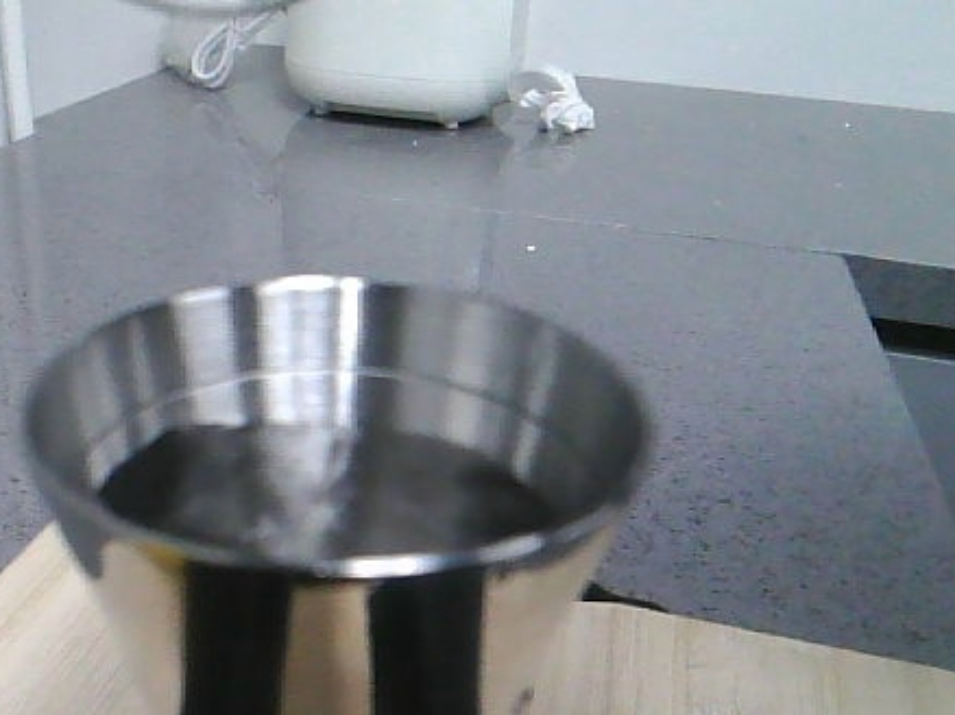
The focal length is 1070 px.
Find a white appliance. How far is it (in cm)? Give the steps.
Pixel: (417, 59)
Edges: (286, 63), (511, 63)
Apparent size = 511 - 286 = 225 px
True size ≈ 20.1 cm
Depth = focal length × true size / apparent size = 1070 × 20.1 / 225 = 95.6 cm
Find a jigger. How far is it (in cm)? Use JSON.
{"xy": [334, 491], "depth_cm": 10.3}
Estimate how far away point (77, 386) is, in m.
0.09
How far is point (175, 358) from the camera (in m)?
0.10
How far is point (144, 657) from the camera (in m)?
0.08
